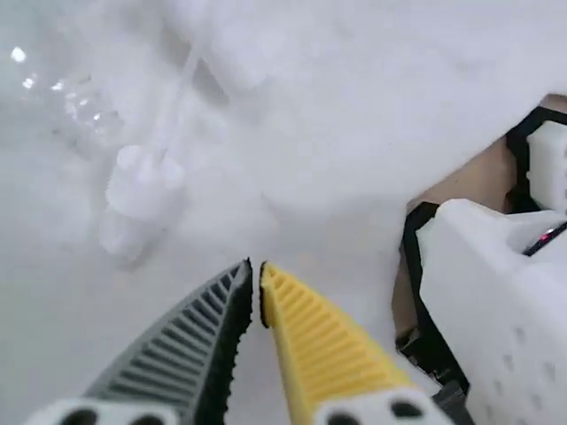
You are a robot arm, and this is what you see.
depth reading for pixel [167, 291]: 175 mm.
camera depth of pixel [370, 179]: 158 mm.
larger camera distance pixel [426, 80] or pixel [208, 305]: Pixel [426, 80].
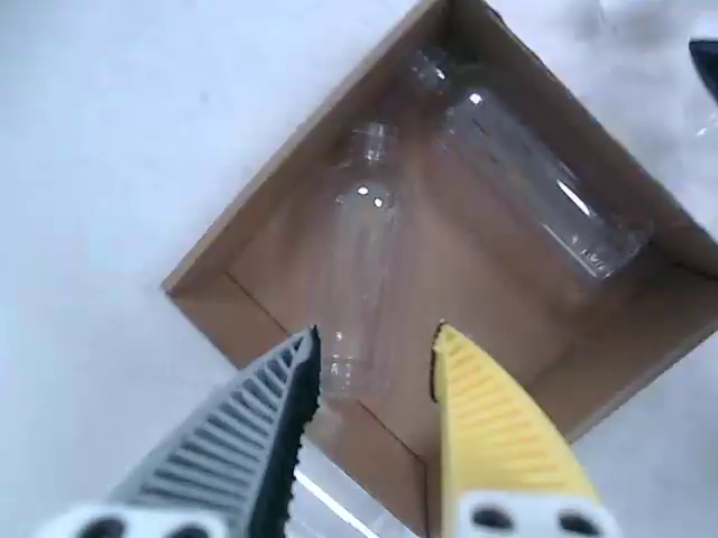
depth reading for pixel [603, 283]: 229 mm.
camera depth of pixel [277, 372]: 115 mm.
